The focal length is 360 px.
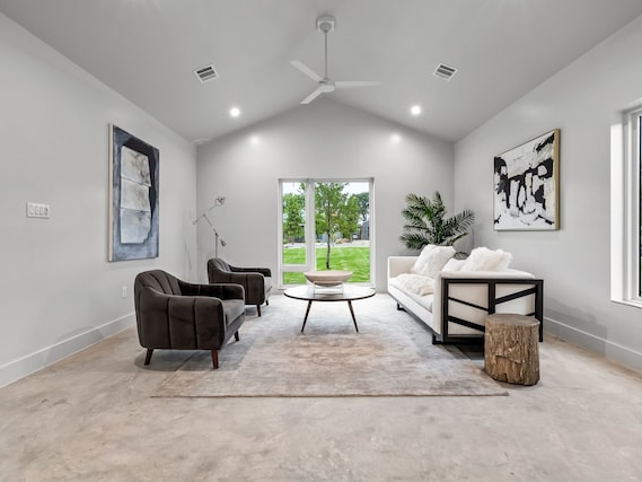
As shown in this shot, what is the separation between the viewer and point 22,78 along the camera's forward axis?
2.78m

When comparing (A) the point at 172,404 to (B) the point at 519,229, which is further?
(B) the point at 519,229

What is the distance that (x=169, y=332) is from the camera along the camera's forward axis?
281cm

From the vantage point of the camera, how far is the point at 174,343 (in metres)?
2.82

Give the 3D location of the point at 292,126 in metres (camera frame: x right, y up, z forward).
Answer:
(-0.49, 2.00, 6.40)

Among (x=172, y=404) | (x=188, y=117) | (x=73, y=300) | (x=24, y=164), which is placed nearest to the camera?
(x=172, y=404)

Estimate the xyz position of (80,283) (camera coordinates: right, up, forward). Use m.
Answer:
(-2.21, -0.40, 3.43)

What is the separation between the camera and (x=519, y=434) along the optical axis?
6.01 ft

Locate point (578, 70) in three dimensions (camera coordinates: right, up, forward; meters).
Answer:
(2.42, 1.60, 3.31)

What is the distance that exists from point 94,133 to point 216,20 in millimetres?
1607

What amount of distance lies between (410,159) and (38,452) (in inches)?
235

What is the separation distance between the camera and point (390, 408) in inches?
84.7

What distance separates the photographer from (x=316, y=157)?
6.40 metres

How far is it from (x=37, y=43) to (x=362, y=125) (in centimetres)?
458

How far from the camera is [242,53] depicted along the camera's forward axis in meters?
4.15

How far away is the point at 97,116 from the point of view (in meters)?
3.68

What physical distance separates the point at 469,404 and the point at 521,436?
0.37 m

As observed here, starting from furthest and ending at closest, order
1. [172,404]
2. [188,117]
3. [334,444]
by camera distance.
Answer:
1. [188,117]
2. [172,404]
3. [334,444]

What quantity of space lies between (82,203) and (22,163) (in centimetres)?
73

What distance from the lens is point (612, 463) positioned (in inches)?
62.2

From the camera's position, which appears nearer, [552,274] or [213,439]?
[213,439]

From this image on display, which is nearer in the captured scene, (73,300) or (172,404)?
(172,404)

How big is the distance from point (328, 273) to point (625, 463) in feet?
9.76
